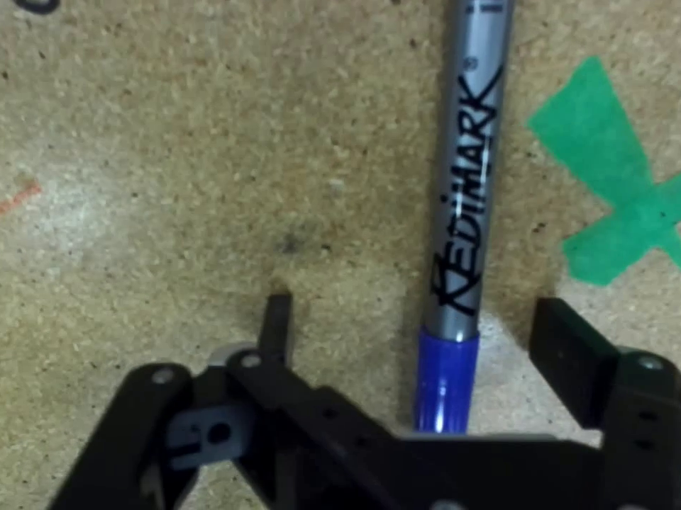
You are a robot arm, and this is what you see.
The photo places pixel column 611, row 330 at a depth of 16.2 cm.
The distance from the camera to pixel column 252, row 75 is 13.3 cm.
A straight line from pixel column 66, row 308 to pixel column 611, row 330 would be 16.5 cm long.
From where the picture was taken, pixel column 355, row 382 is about 16.4 cm away.
